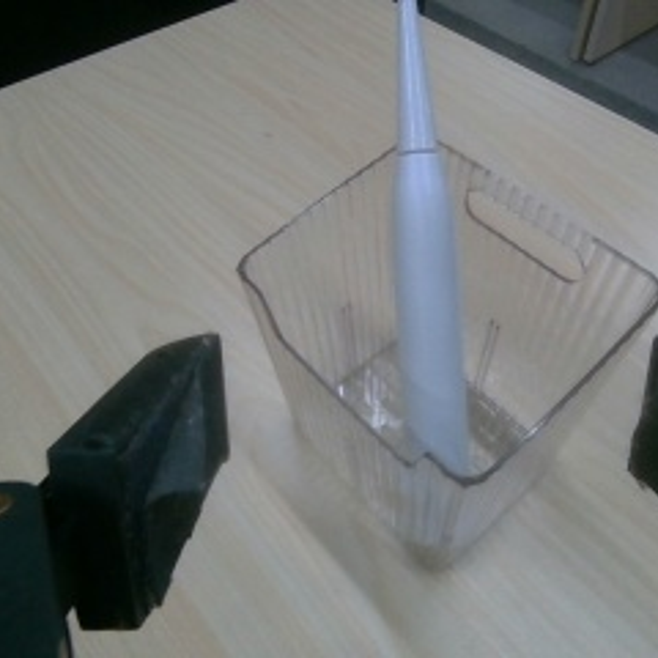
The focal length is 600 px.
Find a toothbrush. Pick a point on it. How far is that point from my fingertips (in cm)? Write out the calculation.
Where the fingertips would meet: at (424, 363), depth ≈ 11.2 cm
Toothbrush: at (429, 300), depth ≈ 21.5 cm
Ahead = object depth - fingertip depth = 21.5 - 11.2 = 10.3 cm
Right of the fingertips ≈ 1.0 cm
Down from the fingertips ≈ -1.7 cm
Straight-line distance = sqrt(ahead^2 + right^2 + down^2) = sqrt(10.3^2 + 1.0^2 + (-1.7)^2) = 10.5 cm
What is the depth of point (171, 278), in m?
0.338
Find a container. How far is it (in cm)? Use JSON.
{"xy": [563, 330], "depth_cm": 22.4}
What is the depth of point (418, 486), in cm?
18.2
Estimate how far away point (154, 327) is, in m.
0.317
